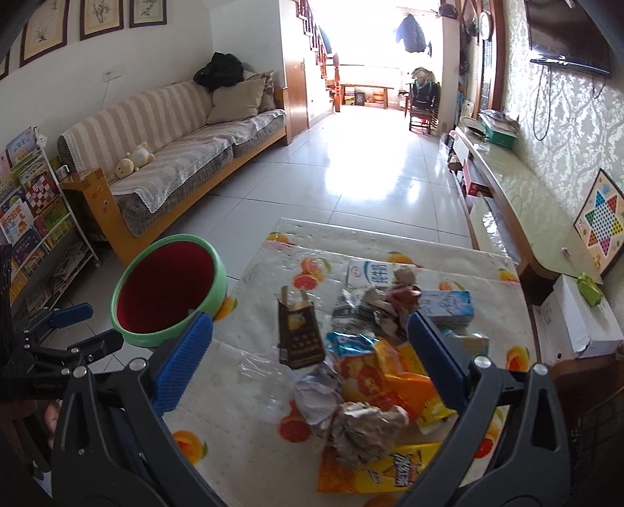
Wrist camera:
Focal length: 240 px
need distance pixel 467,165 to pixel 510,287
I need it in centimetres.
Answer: 109.5 cm
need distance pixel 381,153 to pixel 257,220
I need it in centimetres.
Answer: 135.2 cm
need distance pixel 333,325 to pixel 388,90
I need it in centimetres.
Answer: 480.6 cm
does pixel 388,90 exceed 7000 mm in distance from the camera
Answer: no
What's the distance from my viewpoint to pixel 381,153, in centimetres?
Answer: 198.6 cm
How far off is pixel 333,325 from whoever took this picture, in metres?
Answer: 0.292 m
